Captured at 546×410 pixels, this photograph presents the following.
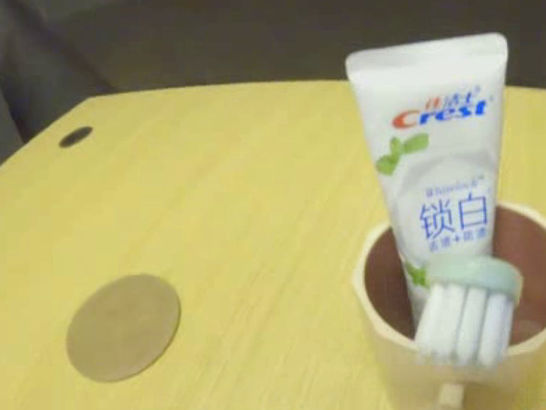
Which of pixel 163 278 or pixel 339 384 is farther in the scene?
pixel 163 278

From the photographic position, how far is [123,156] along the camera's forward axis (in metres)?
0.523

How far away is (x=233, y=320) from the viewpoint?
274 millimetres

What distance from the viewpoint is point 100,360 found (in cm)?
27.6

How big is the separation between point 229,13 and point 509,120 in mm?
361

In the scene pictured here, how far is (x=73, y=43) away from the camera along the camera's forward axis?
0.670 m

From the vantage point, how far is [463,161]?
13.5 cm

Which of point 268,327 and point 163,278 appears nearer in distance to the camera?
point 268,327

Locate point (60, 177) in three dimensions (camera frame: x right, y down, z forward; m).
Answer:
(-0.283, -0.043, 0.535)

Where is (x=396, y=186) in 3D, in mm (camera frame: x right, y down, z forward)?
(40, -7, 141)

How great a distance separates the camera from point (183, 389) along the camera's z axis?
0.241m

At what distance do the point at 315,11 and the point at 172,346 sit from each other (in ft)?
1.350

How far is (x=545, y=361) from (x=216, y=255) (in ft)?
0.815

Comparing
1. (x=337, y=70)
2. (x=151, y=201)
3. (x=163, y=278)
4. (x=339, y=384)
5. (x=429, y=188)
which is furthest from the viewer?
(x=337, y=70)

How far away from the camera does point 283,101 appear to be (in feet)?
1.712

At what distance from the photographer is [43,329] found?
1.045 feet

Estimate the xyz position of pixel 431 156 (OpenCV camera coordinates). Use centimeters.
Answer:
(5.0, -1.8, 13.5)

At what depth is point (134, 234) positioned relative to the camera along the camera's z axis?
382 millimetres

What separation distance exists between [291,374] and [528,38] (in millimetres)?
414

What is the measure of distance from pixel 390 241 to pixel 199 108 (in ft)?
1.499

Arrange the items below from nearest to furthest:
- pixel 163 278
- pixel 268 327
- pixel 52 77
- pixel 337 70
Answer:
pixel 268 327 < pixel 163 278 < pixel 337 70 < pixel 52 77

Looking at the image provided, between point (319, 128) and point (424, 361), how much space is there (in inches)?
13.97
